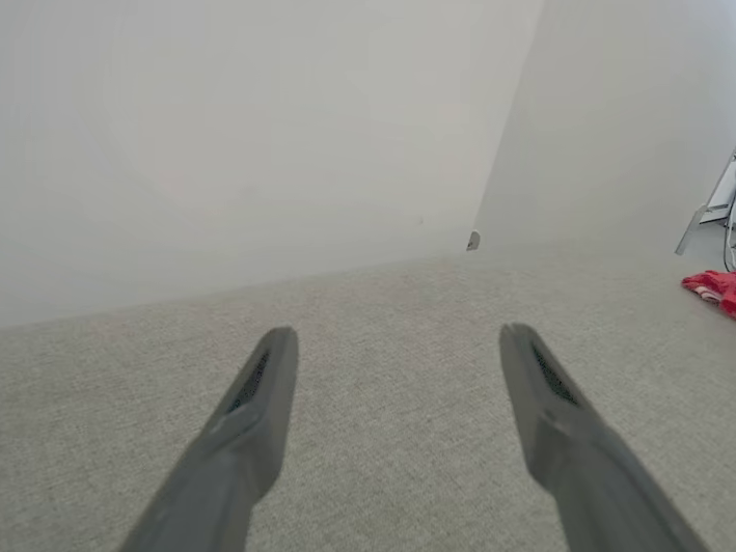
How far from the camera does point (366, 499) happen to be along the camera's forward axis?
16.6 cm

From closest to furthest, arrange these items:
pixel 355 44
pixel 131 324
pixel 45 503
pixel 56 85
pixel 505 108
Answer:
pixel 45 503
pixel 131 324
pixel 56 85
pixel 355 44
pixel 505 108

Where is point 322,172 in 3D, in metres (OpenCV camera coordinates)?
(-0.042, -0.099, 0.486)

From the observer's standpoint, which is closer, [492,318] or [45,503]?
[45,503]

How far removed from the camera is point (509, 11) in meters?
0.53

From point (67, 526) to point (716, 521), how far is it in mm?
215

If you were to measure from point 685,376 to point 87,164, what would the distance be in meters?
0.40

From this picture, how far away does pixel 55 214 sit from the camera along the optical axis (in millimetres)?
363

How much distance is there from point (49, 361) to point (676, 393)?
0.913 feet

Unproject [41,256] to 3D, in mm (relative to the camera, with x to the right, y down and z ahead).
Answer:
(-230, -14, 369)

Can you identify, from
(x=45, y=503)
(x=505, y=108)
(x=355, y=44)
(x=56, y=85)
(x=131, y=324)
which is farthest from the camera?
(x=505, y=108)

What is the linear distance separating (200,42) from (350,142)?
0.544ft

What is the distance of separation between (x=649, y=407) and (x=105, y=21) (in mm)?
385

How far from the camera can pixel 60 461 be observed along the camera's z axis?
166 mm

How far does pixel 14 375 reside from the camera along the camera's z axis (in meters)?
0.20

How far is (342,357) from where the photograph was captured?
8.96 inches

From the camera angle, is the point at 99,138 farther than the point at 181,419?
Yes

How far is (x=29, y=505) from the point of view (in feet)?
0.50

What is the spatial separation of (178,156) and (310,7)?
6.19 inches

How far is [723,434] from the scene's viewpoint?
217 millimetres

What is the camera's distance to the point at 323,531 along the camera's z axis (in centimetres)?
15.4

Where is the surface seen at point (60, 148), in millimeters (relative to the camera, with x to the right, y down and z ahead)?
(-204, -85, 346)

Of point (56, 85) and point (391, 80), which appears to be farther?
point (391, 80)
